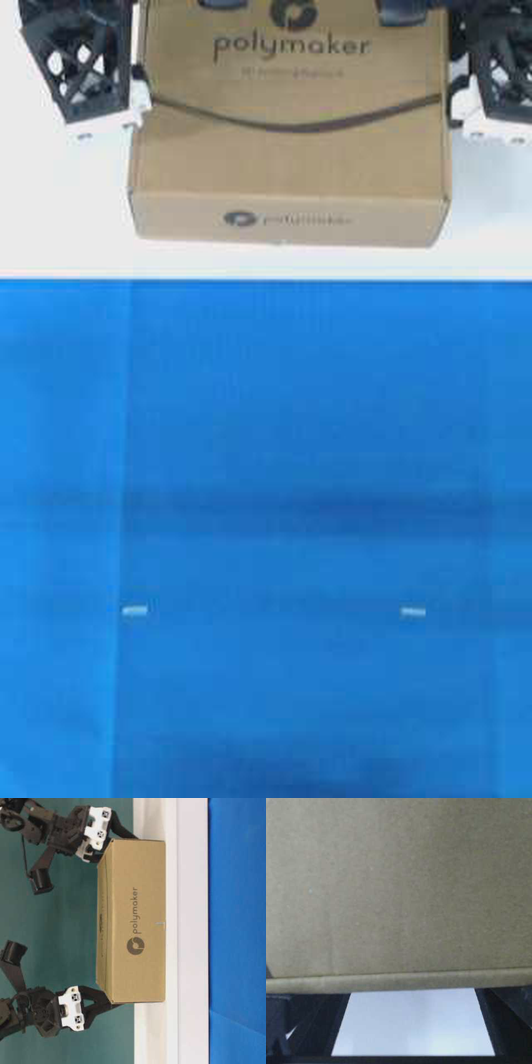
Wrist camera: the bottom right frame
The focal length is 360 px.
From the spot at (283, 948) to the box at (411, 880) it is 3.6 cm.
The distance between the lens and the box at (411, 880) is 8.3 cm.
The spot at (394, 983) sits 9.2 cm from the camera.
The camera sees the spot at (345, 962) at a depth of 9.2 cm.
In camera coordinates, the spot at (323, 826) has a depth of 7.8 cm.
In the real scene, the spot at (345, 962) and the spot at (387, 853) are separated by 3.0 cm, point to point.
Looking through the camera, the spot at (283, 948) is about 9.1 cm away.
